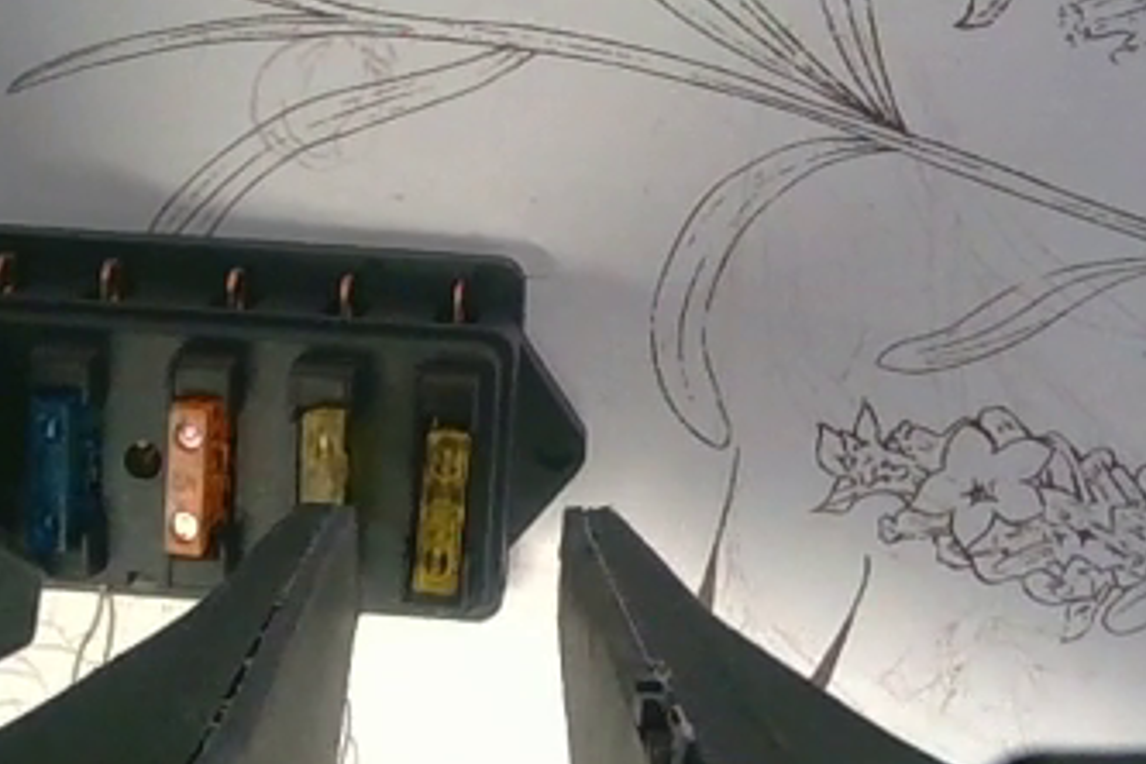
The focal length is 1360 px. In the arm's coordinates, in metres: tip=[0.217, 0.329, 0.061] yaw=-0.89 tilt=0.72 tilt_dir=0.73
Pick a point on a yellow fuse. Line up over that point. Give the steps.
Yellow fuse: at (438, 542)
Where the gripper would land: (439, 489)
Error right in the picture ~ -0.001 m
Error up in the picture ~ -0.007 m
Picture right, in the arm's axes = (cos(yaw), sin(yaw)) = (cos(-0.89), sin(-0.89)) = (0.629, -0.777)
Picture up, in the arm's axes = (-sin(yaw), cos(yaw)) = (0.777, 0.629)
Move = error right * picture right + error up * picture up = -0.001 * (0.629, -0.777) + (-0.007) * (0.777, 0.629) = (-0.006, -0.004) m
Target = tip + move = (0.217, 0.329) + (-0.006, -0.004) = (0.211, 0.325) m
Length of the move = sqrt((-0.006)**2 + (-0.004)**2) = 0.007 m
Lined up before the move (within 0.02 m)? 0.007 < 0.02, so yes
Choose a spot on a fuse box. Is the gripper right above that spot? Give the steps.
Fuse box: at (132, 400)
Where the gripper would land: (439, 489)
Error right in the picture ~ -0.039 m
Error up in the picture ~ 0.011 m
Picture right, in the arm's axes = (cos(yaw), sin(yaw)) = (cos(-0.89), sin(-0.89)) = (0.629, -0.777)
Picture up, in the arm's axes = (-sin(yaw), cos(yaw)) = (0.777, 0.629)
Move = error right * picture right + error up * picture up = -0.039 * (0.629, -0.777) + 0.011 * (0.777, 0.629) = (-0.016, 0.037) m
Target = tip + move = (0.217, 0.329) + (-0.016, 0.037) = (0.201, 0.366) m
Length of the move = sqrt((-0.016)**2 + 0.037**2) = 0.040 m
Lined up (within 0.02 m)? 0.040 >= 0.02, so no
